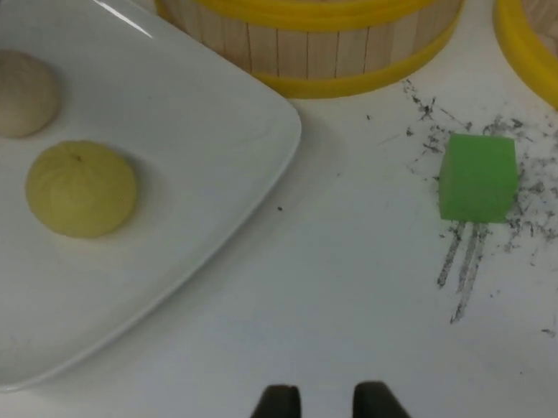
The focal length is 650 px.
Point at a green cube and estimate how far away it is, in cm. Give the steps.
Location: (477, 183)
Opposite edges: (475, 222), (481, 135)
Size in pixels = sqrt((481 - 475)^2 + (222 - 135)^2) = 87 px
True size: about 4.8 cm
Distance from the camera = focal length * true size / size in pixels = 650 * 4.8 / 87 = 35.9 cm
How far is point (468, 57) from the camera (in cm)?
44.2
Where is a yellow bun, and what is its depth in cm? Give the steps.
Location: (81, 183)
Opposite edges: (25, 189), (136, 189)
Size in pixels = 136 - 25 = 111 px
True size: about 5.6 cm
Distance from the camera = focal length * true size / size in pixels = 650 * 5.6 / 111 = 32.8 cm
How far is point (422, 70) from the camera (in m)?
0.436
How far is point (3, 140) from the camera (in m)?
0.396
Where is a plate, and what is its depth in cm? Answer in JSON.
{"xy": [11, 296], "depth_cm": 34.3}
